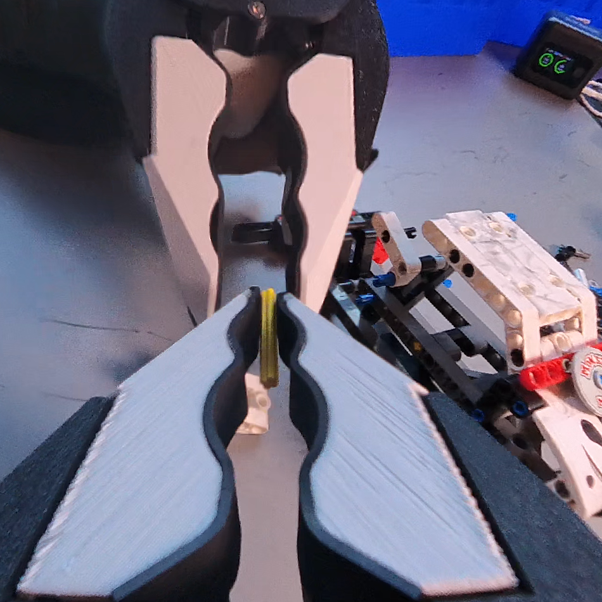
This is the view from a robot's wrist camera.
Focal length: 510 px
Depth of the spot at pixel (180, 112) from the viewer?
17.3 centimetres
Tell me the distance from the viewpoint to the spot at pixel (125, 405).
9.0 centimetres
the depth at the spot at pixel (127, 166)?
29.9 centimetres
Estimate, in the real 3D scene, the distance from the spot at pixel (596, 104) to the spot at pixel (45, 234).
62.2 centimetres
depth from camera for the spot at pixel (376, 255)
30.4 centimetres
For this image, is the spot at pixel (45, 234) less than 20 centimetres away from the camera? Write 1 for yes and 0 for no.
0
